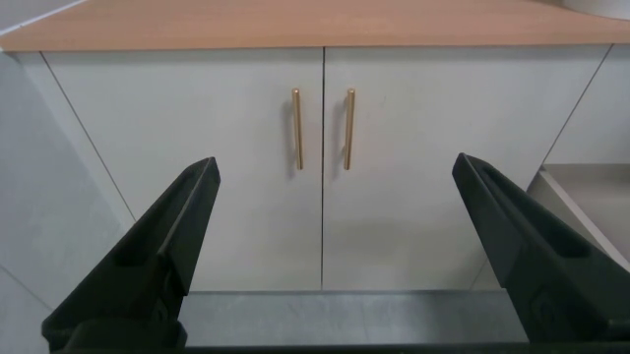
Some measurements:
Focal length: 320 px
Q: Which one is more distant from the lens: the cabinet doors near (329, 147) or the point at (436, 47)?
A: The cabinet doors near (329, 147) sits farther back.
Q: how far the point at (341, 279) from the cabinet doors near (329, 147)
A: Just about 44 cm.
Q: Need the camera-distance difference: the point at (341, 279) minus the point at (534, 80).
A: It's 38 cm farther away.
